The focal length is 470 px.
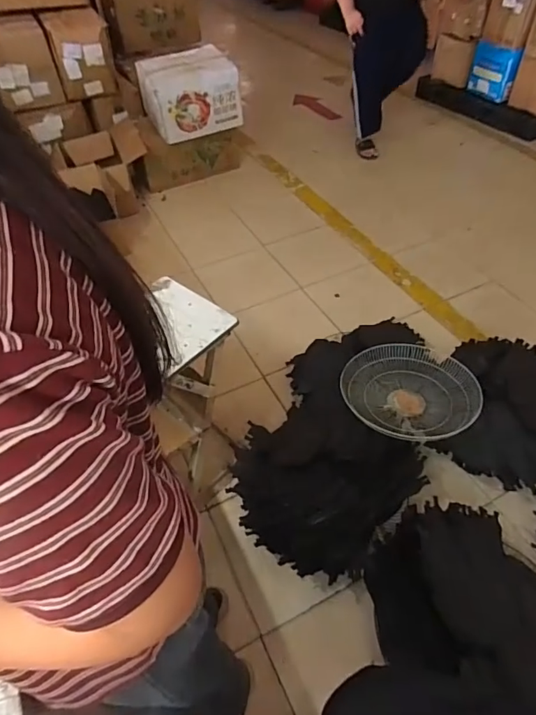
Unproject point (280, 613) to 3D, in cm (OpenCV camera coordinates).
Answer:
(3.4, 70.6, 129.2)

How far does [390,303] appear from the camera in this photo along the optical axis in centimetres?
205.8

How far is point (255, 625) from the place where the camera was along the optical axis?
4.235 ft

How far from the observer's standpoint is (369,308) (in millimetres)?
2067

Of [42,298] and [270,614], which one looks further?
[270,614]

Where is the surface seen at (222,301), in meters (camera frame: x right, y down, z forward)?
(-0.220, -0.275, 2.292)

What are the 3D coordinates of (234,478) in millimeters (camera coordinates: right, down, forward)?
(-108, 388, 1500)

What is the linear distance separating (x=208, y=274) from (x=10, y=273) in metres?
2.31

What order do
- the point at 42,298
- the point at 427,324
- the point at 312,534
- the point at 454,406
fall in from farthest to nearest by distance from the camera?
the point at 427,324, the point at 454,406, the point at 312,534, the point at 42,298

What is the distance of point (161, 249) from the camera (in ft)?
8.42

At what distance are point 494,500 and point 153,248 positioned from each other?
2.01 meters

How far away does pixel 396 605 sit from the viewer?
116.5 centimetres

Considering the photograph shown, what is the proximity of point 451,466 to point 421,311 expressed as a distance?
2.425 ft

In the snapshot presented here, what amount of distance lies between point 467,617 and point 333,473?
1.528 feet

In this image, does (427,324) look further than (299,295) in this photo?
No

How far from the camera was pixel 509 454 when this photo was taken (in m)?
1.48

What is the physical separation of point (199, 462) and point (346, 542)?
0.50 m

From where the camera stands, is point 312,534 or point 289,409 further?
point 289,409

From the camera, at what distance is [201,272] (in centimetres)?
249.1

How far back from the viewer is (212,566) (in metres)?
1.39

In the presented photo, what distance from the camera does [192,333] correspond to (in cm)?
117.6

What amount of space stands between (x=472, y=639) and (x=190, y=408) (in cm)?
92.2

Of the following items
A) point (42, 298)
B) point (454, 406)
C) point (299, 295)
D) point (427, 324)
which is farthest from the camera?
point (299, 295)
